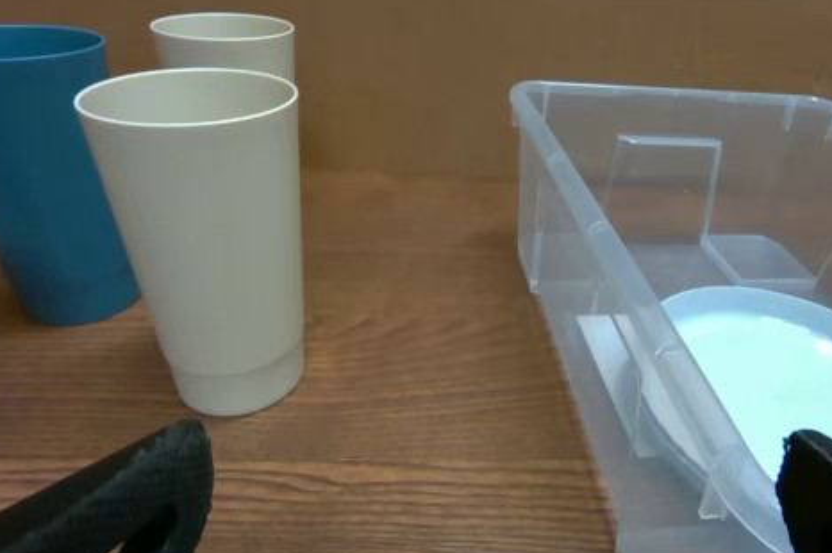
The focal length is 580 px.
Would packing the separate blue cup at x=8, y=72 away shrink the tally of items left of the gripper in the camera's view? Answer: yes
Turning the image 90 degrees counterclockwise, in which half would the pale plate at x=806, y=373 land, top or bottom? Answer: top
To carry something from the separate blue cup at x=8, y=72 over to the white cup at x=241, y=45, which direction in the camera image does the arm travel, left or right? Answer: right
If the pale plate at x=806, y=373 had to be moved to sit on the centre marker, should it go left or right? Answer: left
